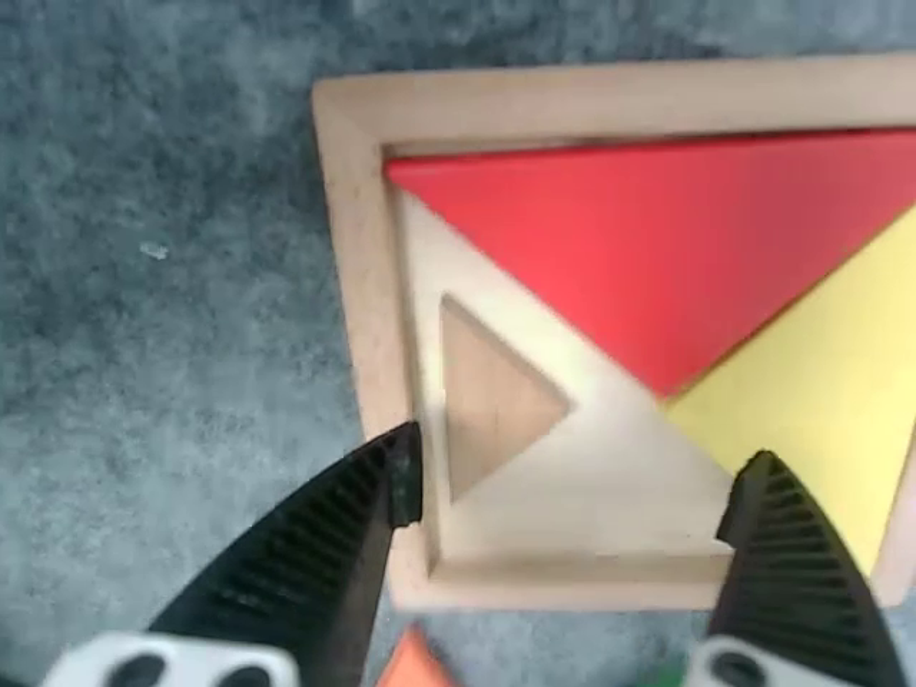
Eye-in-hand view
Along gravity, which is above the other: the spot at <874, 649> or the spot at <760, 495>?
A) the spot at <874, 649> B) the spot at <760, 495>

A) the spot at <874, 649>

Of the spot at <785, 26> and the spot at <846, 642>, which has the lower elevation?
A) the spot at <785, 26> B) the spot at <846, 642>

A) the spot at <785, 26>

